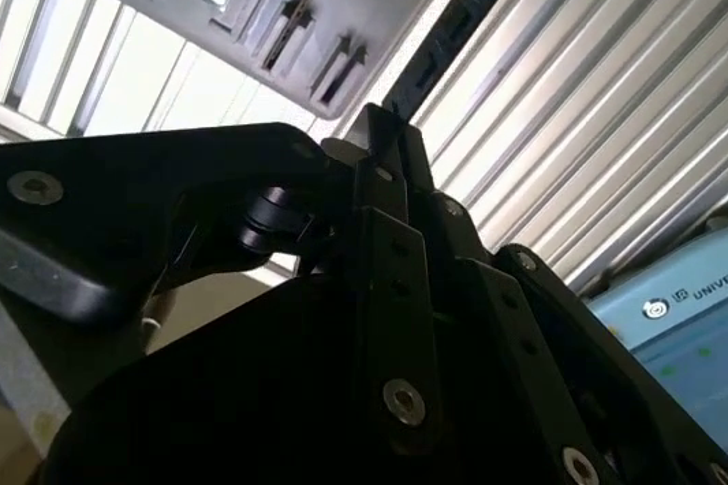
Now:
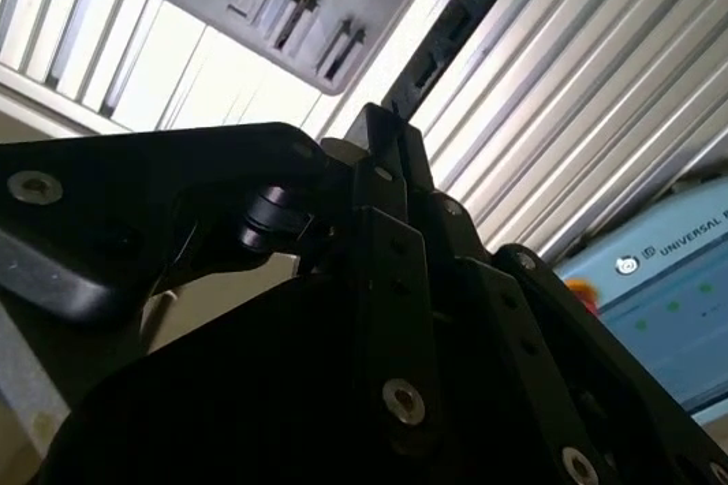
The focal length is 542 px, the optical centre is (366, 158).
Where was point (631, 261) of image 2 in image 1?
[660, 305]
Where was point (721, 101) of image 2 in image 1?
out of view
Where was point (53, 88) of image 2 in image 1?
[15, 108]
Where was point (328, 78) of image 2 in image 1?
[324, 102]
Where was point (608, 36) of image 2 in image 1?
[641, 56]
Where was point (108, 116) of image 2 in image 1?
hidden
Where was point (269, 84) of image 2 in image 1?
[258, 106]
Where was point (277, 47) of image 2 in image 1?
[266, 67]
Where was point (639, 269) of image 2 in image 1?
[669, 314]
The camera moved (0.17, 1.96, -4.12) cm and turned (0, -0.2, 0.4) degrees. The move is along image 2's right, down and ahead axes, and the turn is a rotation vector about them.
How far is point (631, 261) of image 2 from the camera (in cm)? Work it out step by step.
Match in image 1: (660, 305)
Lens distortion: small
With the camera's turn undone = (660, 305) rotated by (0, 0.2, -0.4) degrees = (663, 303)
Shift in y = 303 − 261 = 42 px
Pixels from centre = 303 − 158 = 145 px
Depth = (focal length × move down − pixels from centre × move ahead) / shift = (542 × 1.96 − 145 × (-4.12)) / 42 = (1062.32 − (-597.4)) / 42 = 1659.72 / 42 = 39.5 cm
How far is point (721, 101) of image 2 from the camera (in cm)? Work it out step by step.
Match in image 1: out of view, so can't triangulate
Estimated depth ≈ 37.2 cm
